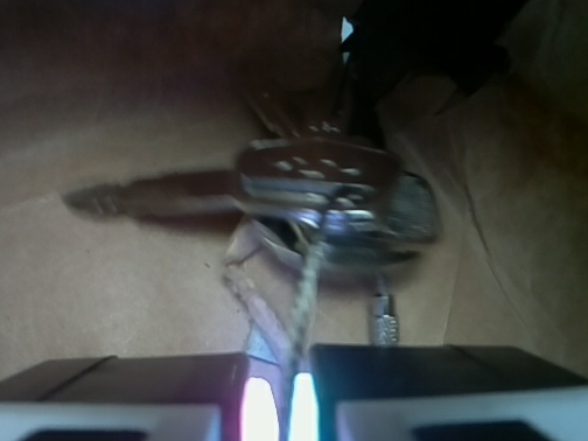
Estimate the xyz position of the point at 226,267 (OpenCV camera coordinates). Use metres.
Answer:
(-0.013, 0.009, 0.077)

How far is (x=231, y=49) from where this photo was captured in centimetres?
9.1

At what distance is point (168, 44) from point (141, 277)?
51 millimetres

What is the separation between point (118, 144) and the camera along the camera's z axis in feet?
0.270

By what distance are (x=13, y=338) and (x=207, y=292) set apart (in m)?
0.035

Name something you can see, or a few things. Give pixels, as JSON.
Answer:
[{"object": "keys", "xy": [320, 187]}]

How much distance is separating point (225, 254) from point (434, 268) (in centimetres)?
4.6

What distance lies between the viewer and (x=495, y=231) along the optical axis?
0.089 m

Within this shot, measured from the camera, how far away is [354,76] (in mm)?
95

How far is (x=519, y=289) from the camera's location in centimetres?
8.6

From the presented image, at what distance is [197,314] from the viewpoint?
7.1cm

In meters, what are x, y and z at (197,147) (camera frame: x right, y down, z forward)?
(-0.022, -0.017, 0.087)

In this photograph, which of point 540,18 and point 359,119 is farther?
point 359,119

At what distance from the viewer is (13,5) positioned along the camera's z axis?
0.214ft

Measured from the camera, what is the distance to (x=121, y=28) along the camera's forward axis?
78 mm

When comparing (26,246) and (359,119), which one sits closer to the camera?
(26,246)

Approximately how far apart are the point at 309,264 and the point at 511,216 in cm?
4.8
